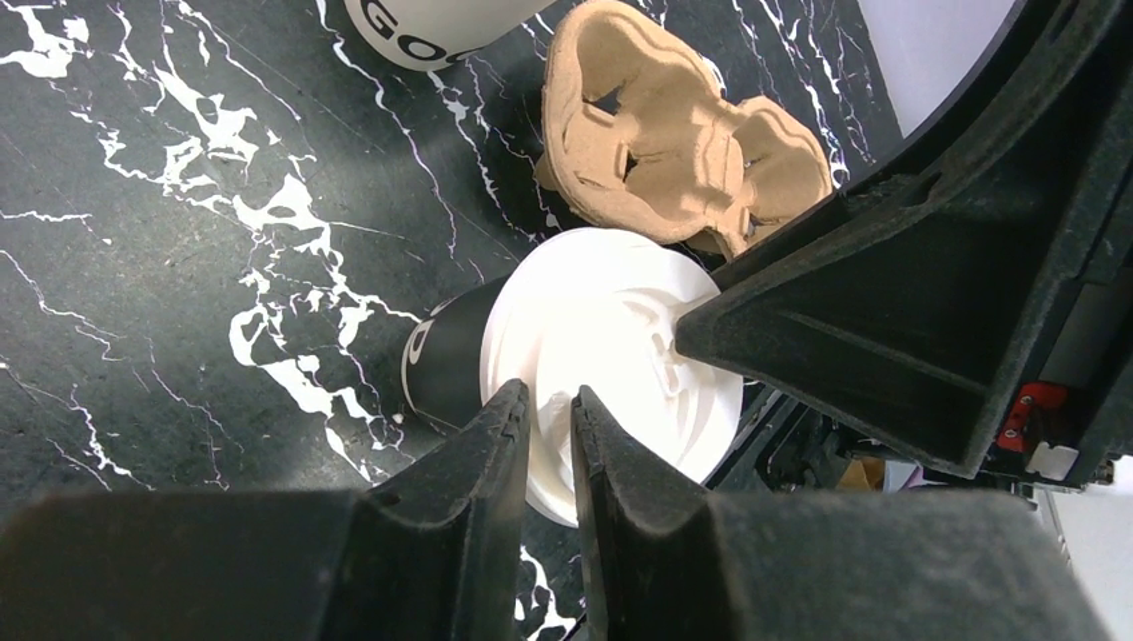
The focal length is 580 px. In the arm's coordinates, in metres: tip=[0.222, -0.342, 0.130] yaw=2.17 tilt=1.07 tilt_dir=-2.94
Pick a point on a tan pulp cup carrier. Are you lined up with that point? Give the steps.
Tan pulp cup carrier: pixel (682, 167)
Where the gripper would land if lowered vertically: (544, 394)
Gap right in the picture ≈ 0.134 m
Gap up in the picture ≈ 0.108 m
Picture right, in the arm's axes = (cos(yaw), sin(yaw)) = (cos(2.17), sin(2.17)) = (-0.564, 0.826)
Picture up, in the arm's axes = (-sin(yaw), cos(yaw)) = (-0.826, -0.564)
Move = gap right × picture right + gap up × picture up = 0.134 × (-0.564, 0.826) + 0.108 × (-0.826, -0.564) = (-0.165, 0.050) m
Target = tip + move = (0.222, -0.342) + (-0.165, 0.050) = (0.057, -0.292) m
Length of the move = √((-0.165)² + 0.050²) = 0.172 m
Lined up (within 0.02 m)? 0.172 ≥ 0.02, so no
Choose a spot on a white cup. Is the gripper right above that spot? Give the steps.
White cup: pixel (426, 34)
Where the gripper would land if lowered vertically: (544, 394)
Gap right in the picture ≈ -0.003 m
Gap up in the picture ≈ 0.133 m
Picture right, in the arm's axes = (cos(yaw), sin(yaw)) = (cos(2.17), sin(2.17)) = (-0.564, 0.826)
Picture up, in the arm's axes = (-sin(yaw), cos(yaw)) = (-0.826, -0.564)
Move = gap right × picture right + gap up × picture up = -0.003 × (-0.564, 0.826) + 0.133 × (-0.826, -0.564) = (-0.108, -0.077) m
Target = tip + move = (0.222, -0.342) + (-0.108, -0.077) = (0.114, -0.419) m
Length of the move = √((-0.108)² + (-0.077)²) = 0.133 m
Lined up (within 0.02 m)? 0.133 ≥ 0.02, so no
